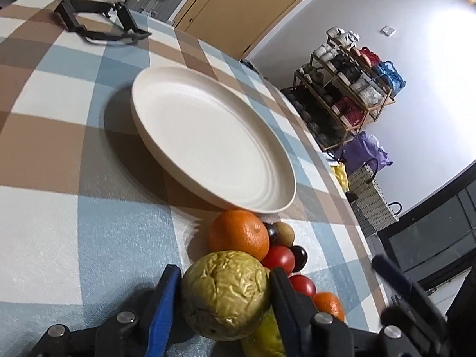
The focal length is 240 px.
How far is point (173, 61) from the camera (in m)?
0.298
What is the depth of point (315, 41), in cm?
174.4
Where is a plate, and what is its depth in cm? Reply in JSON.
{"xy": [208, 139], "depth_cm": 23.0}
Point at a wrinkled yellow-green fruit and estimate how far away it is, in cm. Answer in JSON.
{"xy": [225, 285], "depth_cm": 10.1}
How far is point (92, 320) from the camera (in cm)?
9.4
